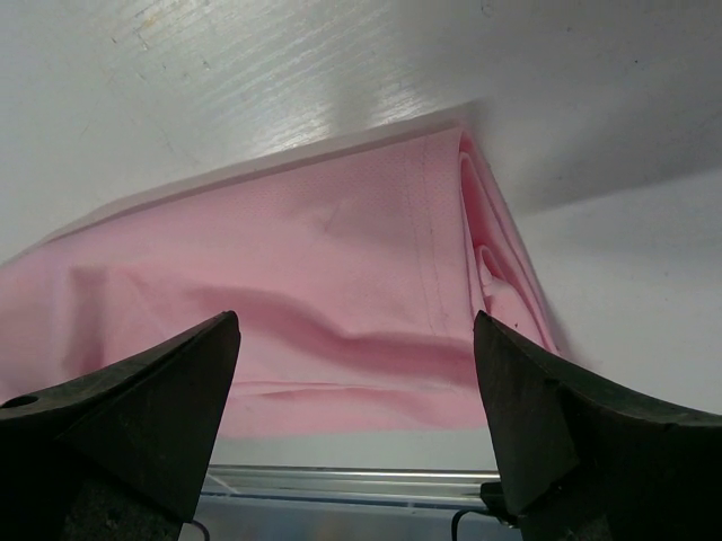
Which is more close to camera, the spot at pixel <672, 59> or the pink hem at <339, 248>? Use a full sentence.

Comparing the spot at pixel <672, 59> and the pink hem at <339, 248>, the smaller distance from the camera belongs to the spot at pixel <672, 59>.

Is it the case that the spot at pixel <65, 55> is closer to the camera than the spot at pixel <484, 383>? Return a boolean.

false

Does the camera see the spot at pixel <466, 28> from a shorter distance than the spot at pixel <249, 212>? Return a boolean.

true

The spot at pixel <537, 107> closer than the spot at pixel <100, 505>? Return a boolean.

false

